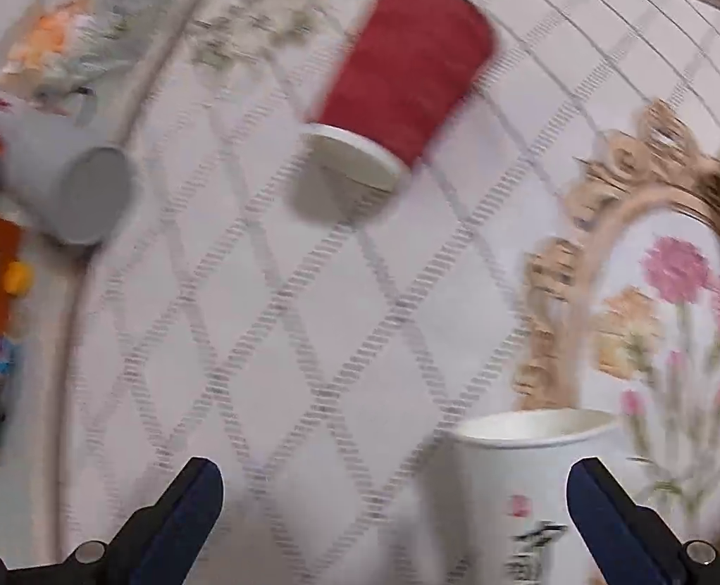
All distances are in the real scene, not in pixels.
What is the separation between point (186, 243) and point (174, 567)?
226mm

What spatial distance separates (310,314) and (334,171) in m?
0.091

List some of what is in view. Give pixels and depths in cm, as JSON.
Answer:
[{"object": "red paper cup", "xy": [404, 81], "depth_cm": 20.0}, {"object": "white printed cup", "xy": [523, 507], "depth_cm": 15.0}, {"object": "grey cup", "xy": [65, 183], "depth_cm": 22.2}, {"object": "patterned tablecloth", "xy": [284, 317], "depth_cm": 24.3}]

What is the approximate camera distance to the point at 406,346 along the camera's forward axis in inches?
8.92

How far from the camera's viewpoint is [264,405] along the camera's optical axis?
232mm

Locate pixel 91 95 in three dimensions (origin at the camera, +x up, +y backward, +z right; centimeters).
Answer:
(20.9, -35.0, -27.9)

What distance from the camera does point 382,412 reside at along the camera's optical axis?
0.722 feet

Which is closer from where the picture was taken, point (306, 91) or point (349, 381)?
point (349, 381)

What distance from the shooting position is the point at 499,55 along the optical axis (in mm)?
267

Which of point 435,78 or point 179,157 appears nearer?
point 435,78

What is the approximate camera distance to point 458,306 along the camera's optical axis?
227 mm

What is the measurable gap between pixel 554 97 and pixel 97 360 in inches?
14.18

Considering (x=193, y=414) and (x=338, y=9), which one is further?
(x=338, y=9)

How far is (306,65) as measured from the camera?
11.46 inches

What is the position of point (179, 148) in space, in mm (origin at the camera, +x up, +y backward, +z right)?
(110, -293, -136)

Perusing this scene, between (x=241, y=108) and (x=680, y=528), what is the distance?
40.1 centimetres

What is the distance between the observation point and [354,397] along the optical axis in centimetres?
22.5

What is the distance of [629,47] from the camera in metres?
0.254
